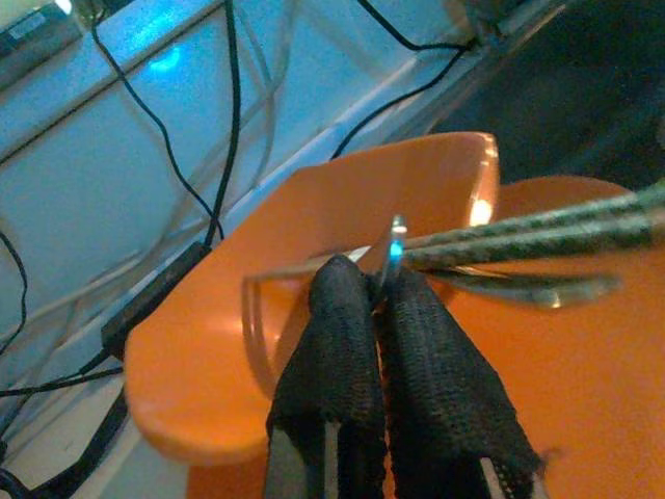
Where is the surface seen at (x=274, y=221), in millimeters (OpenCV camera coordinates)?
(-41, -20, 268)

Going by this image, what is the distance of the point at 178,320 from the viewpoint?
230 millimetres

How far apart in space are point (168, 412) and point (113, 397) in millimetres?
210

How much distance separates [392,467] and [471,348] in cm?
2.2

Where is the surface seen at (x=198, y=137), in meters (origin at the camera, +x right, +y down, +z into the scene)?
(-0.138, -0.114, 0.414)

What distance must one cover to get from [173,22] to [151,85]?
59 millimetres

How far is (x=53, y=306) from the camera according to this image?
1.329 feet

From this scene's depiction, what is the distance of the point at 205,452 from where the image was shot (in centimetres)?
13.7

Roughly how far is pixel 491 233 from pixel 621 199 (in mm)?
23

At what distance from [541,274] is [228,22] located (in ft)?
1.350

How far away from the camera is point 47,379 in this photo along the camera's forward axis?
404 millimetres

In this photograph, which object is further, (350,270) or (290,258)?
(290,258)

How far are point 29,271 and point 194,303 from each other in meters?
0.256

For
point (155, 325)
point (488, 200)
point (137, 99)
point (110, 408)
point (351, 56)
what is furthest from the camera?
point (351, 56)

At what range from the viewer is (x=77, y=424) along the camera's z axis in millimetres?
337

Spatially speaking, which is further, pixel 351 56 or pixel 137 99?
pixel 351 56

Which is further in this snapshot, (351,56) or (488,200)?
(351,56)

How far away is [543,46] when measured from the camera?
43.7 centimetres

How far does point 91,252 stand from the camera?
40.7cm

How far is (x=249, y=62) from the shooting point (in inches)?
16.32

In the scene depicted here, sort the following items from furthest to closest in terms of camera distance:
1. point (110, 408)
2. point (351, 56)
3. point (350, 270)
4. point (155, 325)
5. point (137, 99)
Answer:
point (351, 56) > point (137, 99) > point (110, 408) > point (155, 325) > point (350, 270)

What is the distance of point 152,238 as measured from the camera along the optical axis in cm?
42.2

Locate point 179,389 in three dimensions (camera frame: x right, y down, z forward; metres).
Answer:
(-0.072, 0.061, 0.188)
